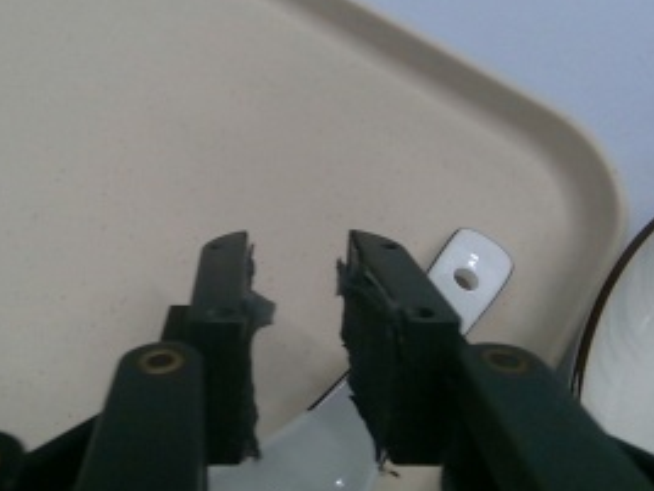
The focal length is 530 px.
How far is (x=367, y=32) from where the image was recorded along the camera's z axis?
177 millimetres

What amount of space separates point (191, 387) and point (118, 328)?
7.5 centimetres

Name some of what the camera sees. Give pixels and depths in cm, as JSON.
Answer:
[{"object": "white spoon", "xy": [469, 274], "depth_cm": 14.9}]

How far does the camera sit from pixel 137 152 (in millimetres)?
152

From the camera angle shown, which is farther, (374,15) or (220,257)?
(374,15)

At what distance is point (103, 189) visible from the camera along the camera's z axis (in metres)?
0.14

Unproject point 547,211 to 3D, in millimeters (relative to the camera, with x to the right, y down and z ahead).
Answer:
(62, -10, 162)

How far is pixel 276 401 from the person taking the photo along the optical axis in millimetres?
127

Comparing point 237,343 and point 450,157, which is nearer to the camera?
point 237,343

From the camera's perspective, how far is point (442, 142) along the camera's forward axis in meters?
0.17

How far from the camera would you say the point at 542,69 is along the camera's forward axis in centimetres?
19.1

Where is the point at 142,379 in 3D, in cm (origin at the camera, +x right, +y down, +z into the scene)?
(-2.3, 1.7, 6.3)

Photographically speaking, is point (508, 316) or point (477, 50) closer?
point (508, 316)

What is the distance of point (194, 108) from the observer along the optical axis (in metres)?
0.16

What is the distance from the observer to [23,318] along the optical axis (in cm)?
12.6

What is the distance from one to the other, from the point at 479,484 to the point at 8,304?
0.12m

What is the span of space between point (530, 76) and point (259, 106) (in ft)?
0.30

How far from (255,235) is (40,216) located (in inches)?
2.38
